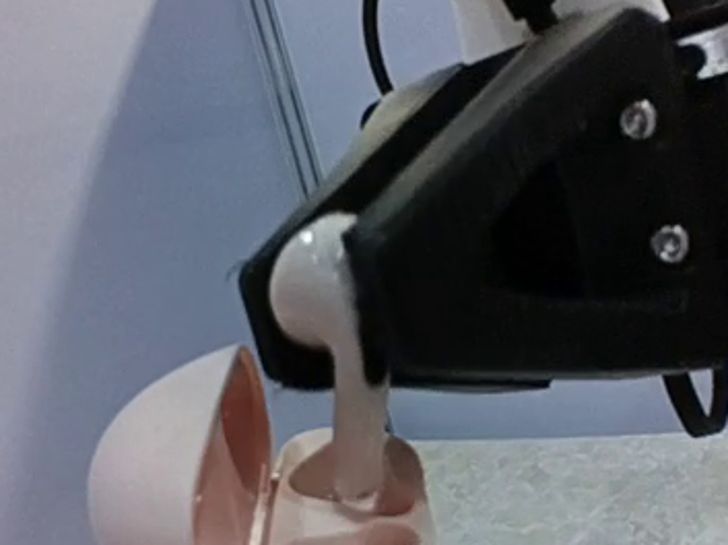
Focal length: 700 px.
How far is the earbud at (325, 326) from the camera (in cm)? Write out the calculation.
True size: about 3.4 cm
Endpoints: (305, 228), (361, 499)
Size in the image = sqrt((361 - 305)^2 + (499 - 228)^2) = 277 px
Distance = focal length * true size / size in the image = 700 * 3.4 / 277 = 8.6 cm
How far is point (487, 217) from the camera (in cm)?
8.3
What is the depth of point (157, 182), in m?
0.810
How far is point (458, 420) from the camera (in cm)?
98.0
